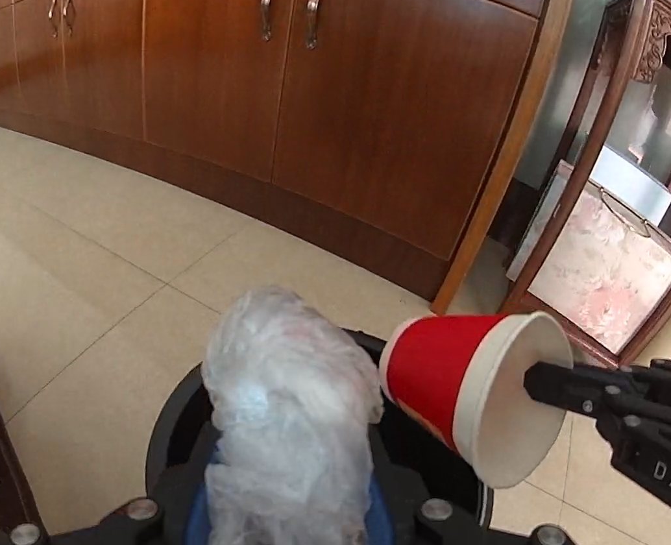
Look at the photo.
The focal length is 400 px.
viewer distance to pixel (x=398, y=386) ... 0.175m
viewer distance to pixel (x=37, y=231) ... 0.711m
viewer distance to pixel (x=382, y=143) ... 0.645m
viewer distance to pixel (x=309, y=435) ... 0.093m
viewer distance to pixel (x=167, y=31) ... 0.684m
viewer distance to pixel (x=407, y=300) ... 0.768m
